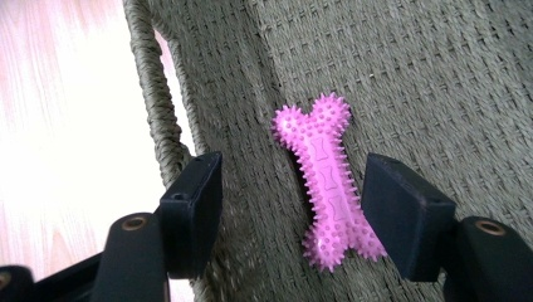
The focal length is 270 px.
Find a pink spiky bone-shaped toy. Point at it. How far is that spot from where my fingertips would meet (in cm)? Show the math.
Where the fingertips would meet: at (287, 166), depth ≈ 11.2 cm
Pink spiky bone-shaped toy: at (308, 134), depth ≈ 19.0 cm
Forward = object depth - fingertip depth = 19.0 - 11.2 = 7.8 cm
Right of the fingertips ≈ 2.1 cm
Down from the fingertips ≈ -1.8 cm
Total distance = sqrt(forward^2 + right^2 + down^2) = sqrt(7.8^2 + 2.1^2 + (-1.8)^2) = 8.3 cm
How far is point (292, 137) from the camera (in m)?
0.193
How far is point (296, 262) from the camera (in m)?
0.206
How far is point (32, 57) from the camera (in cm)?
28.0
